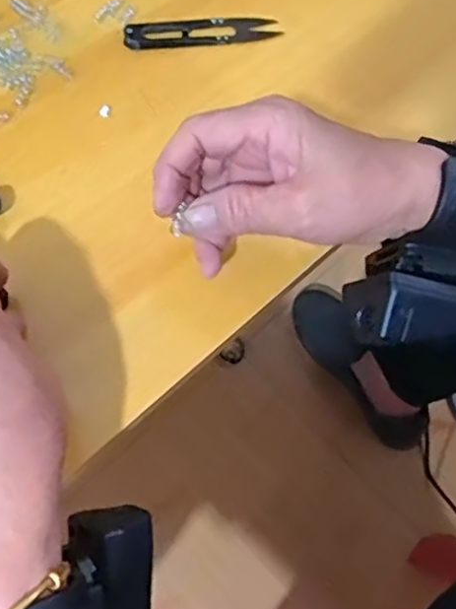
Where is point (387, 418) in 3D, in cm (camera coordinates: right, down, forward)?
(18.3, 13.1, 74.6)

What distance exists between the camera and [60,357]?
298 millimetres

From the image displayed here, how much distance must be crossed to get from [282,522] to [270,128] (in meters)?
0.584

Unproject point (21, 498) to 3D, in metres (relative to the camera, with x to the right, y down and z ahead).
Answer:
(-0.069, 0.064, 0.205)

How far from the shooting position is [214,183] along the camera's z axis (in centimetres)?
29.0

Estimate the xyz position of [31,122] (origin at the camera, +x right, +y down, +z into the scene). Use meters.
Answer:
(-0.115, -0.107, 0.347)

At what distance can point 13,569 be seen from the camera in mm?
197

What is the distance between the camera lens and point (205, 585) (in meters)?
0.700

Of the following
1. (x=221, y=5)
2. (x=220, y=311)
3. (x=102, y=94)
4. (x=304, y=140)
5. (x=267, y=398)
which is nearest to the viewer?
(x=304, y=140)

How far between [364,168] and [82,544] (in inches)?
7.48

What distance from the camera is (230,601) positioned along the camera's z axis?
2.300ft

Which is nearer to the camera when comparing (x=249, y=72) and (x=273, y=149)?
(x=273, y=149)

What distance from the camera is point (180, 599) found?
69.2 centimetres

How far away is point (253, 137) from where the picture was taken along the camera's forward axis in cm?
25.4

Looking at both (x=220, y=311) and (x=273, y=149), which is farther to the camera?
(x=220, y=311)

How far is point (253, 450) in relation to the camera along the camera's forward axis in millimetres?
776

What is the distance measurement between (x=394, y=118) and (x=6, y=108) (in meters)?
0.237

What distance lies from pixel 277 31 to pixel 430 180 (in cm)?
19.6

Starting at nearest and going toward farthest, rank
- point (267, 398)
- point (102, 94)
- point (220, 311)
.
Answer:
point (102, 94)
point (220, 311)
point (267, 398)

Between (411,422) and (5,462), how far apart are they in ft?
2.007

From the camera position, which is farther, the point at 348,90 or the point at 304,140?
the point at 348,90

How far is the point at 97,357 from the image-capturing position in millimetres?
298

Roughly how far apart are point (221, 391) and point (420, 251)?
1.792 feet
